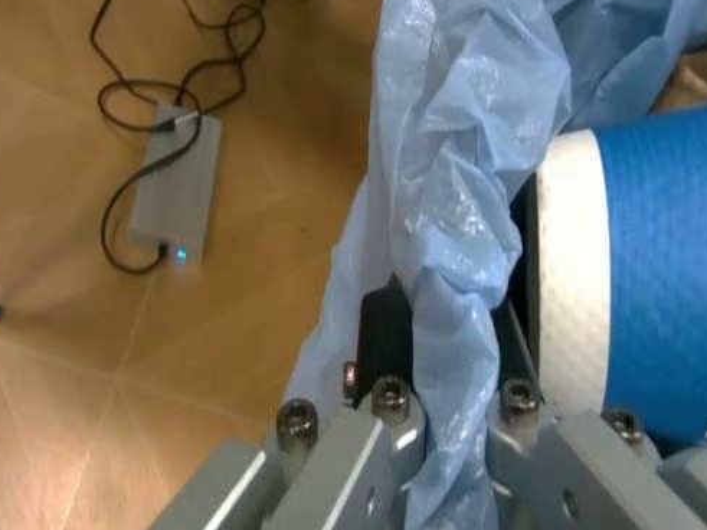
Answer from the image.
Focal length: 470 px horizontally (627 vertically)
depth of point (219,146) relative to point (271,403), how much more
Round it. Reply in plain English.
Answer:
7 in more distance.
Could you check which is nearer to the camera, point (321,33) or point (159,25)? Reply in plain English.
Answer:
That's point (159,25).
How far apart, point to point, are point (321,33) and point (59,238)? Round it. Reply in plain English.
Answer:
Estimated: 31 in.
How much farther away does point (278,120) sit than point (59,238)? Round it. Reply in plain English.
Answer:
Approximately 11 in.
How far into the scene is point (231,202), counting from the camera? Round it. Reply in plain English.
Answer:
The depth is 42 in.
